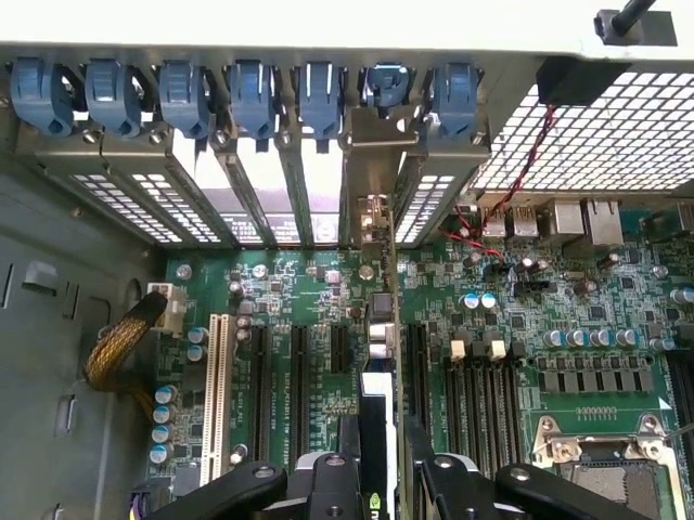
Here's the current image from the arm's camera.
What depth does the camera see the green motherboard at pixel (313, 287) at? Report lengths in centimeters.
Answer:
Maybe 23.8 cm.
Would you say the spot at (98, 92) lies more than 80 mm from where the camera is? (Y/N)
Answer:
Y
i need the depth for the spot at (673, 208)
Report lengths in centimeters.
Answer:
Approximately 23.2 cm.
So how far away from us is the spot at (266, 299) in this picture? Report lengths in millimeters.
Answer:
Roughly 236 mm from the viewpoint.
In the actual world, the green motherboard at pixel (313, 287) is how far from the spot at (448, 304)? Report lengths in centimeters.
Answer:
It comes to 7.5 cm.
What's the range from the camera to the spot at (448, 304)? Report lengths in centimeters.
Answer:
Somewhere near 23.7 cm.
